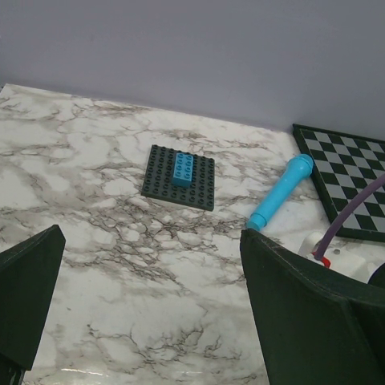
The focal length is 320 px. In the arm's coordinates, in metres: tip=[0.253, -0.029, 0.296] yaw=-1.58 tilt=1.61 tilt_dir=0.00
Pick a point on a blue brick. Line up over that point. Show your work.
Blue brick: pixel (185, 168)
Spot straight below the gripper: (106, 377)
Gap right in the picture ≈ 0.095 m
Gap up in the picture ≈ 0.325 m
Picture right, in the arm's axes = (cos(yaw), sin(yaw)) = (cos(-1.58), sin(-1.58)) = (-0.009, -1.000)
Picture up, in the arm's axes = (-sin(yaw), cos(yaw)) = (1.000, -0.009)
Move = gap right × picture right + gap up × picture up = 0.095 × (-0.009, -1.000) + 0.325 × (1.000, -0.009) = (0.324, -0.098) m
Goal = tip + move = (0.253, -0.029) + (0.324, -0.098) = (0.577, -0.127) m
Length of the move = √(0.324² + (-0.098)²) = 0.338 m
Already lined up (within 0.02 m)? 0.338 ≥ 0.02, so no
